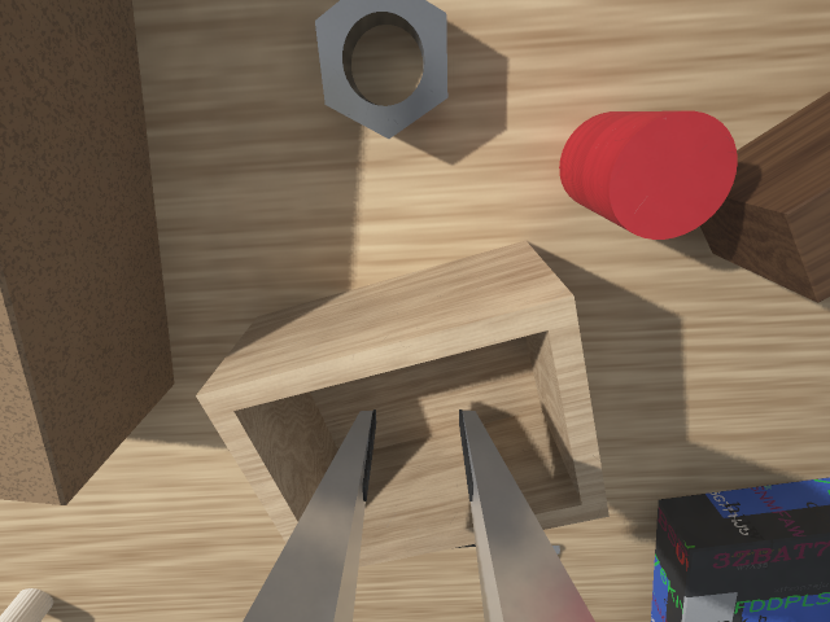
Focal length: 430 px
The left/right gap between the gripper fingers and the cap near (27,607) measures 7.5 in to the left.
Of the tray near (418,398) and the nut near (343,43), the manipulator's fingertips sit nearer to the tray.
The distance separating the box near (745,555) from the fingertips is 5.9 in.
